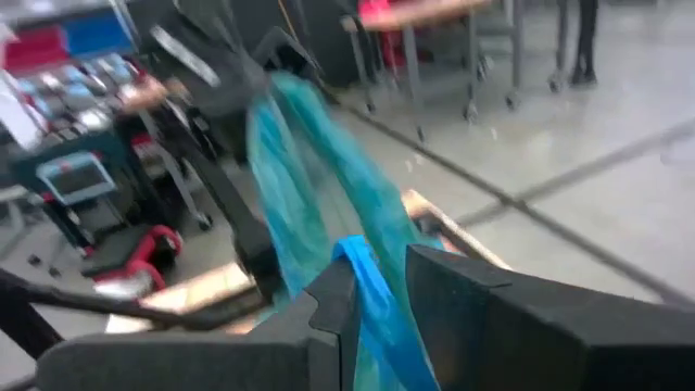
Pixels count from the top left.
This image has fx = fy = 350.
Of the point at (442,75) and the point at (112,164), the one in front from the camera's view is the point at (112,164).
The distance from the camera to the point at (167,30) comes out to 0.27 meters.
The picture puts the point at (205,39) at a depth of 0.28 meters.
From where the picture was taken, the point at (616,121) is about 2.63 meters away.
Along the camera's viewing axis, the point at (146,84) is 2.48 meters out.
distance from the point at (205,39) to the point at (616,121) is roughly 3.21 meters
Relative to the camera, the point at (295,57) sits at a depth of 0.32 meters.
